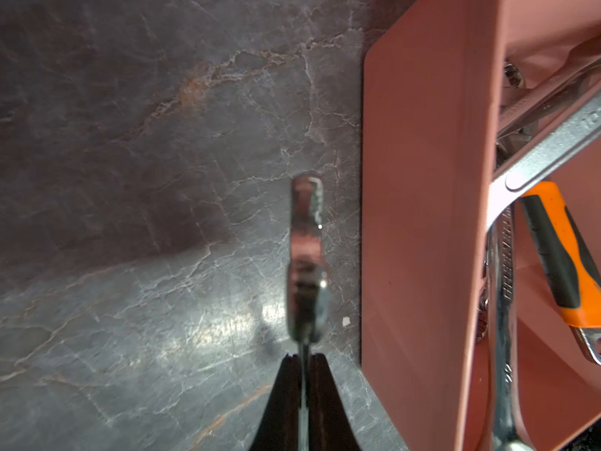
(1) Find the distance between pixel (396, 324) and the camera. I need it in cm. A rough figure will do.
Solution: Roughly 14 cm
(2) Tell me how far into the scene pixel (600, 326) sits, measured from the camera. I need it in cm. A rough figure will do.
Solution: Roughly 16 cm
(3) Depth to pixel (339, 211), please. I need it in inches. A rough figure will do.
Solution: Roughly 6 in
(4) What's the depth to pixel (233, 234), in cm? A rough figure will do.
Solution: Roughly 14 cm
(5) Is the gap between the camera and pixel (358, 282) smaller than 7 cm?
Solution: No
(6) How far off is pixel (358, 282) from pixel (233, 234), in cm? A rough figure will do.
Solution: Roughly 9 cm
